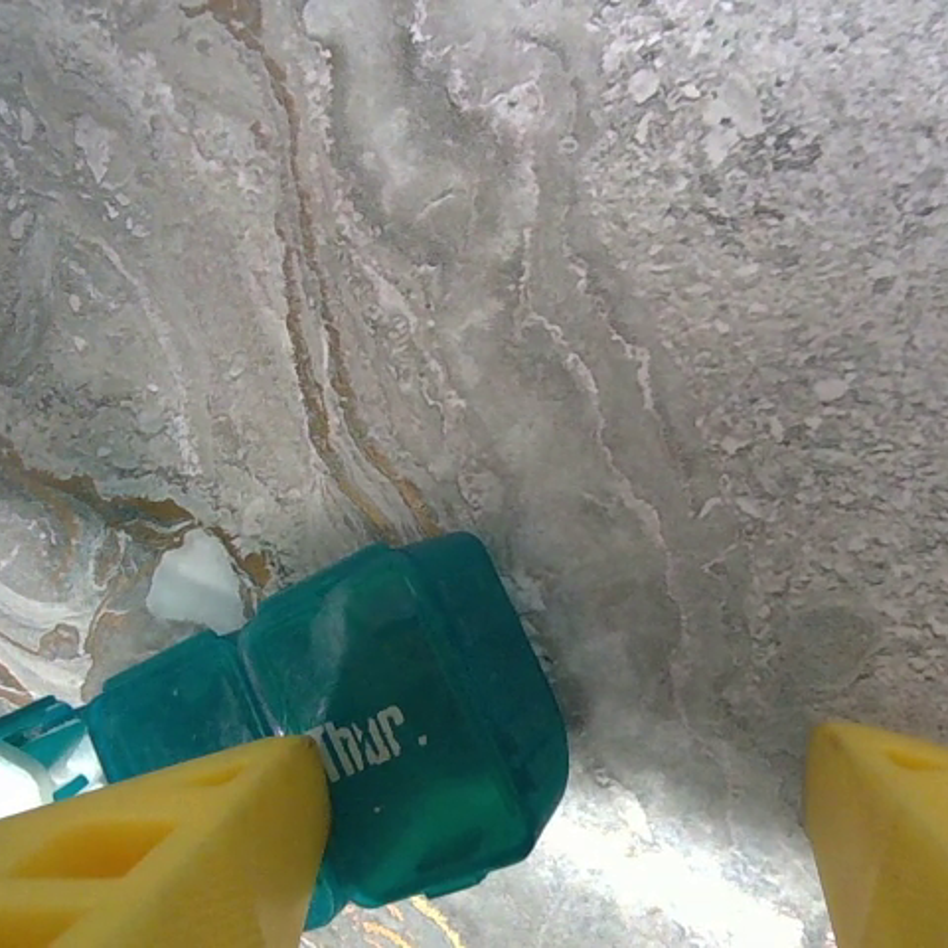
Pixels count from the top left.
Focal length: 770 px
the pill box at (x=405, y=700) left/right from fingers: left by 18 mm
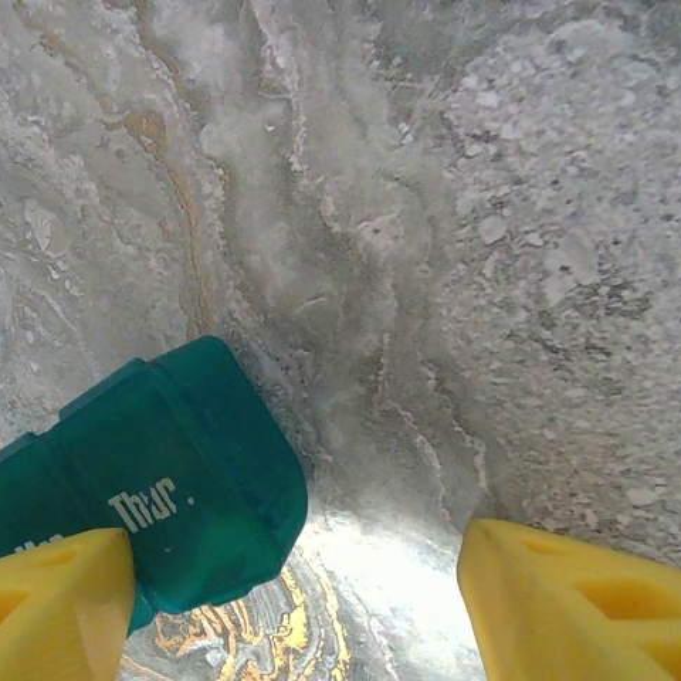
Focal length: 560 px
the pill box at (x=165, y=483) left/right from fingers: left by 22 mm
